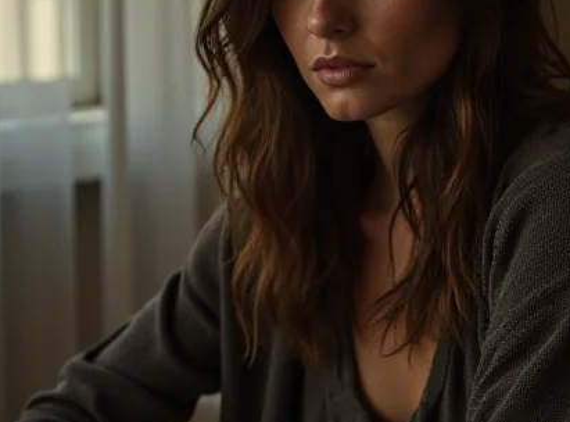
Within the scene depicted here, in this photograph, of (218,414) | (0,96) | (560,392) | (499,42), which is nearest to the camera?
(560,392)

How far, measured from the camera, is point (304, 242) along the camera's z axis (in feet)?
3.71

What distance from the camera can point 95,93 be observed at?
192 centimetres

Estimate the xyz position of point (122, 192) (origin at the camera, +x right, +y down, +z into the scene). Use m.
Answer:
(-0.27, -0.03, 1.84)

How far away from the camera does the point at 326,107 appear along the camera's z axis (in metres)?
1.01

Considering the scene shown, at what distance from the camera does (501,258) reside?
887mm

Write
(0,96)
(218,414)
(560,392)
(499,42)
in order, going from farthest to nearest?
(0,96) → (218,414) → (499,42) → (560,392)

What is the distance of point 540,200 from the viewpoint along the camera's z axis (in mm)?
858

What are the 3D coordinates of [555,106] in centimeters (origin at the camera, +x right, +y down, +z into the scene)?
(25, -9, 98)

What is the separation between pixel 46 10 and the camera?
67.1 inches

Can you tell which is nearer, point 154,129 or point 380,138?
point 380,138

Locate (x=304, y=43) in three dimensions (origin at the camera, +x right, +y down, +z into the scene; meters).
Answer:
(0.02, -0.16, 1.02)

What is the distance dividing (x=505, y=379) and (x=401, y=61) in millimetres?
305

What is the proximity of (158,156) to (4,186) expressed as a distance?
33cm

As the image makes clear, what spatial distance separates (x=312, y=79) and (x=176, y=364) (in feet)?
1.18

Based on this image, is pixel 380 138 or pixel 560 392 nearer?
pixel 560 392

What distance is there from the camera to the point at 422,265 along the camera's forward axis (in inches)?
39.7

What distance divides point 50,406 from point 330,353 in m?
0.30

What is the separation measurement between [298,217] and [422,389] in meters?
0.22

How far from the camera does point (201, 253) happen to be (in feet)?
3.94

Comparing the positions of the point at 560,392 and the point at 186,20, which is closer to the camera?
the point at 560,392

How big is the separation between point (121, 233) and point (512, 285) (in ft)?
3.61

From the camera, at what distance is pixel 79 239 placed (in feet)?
6.27
